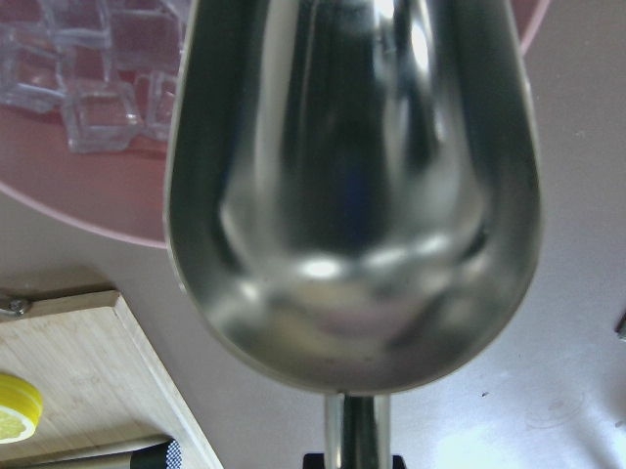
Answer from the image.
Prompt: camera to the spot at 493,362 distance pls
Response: roughly 39.6 centimeters

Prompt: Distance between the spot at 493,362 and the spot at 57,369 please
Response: roughly 35.1 centimeters

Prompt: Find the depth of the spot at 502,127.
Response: roughly 14.2 centimeters

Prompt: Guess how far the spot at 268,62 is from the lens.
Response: roughly 12.7 centimeters

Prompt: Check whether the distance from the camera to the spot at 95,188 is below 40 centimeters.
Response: yes

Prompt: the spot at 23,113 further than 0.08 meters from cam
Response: yes

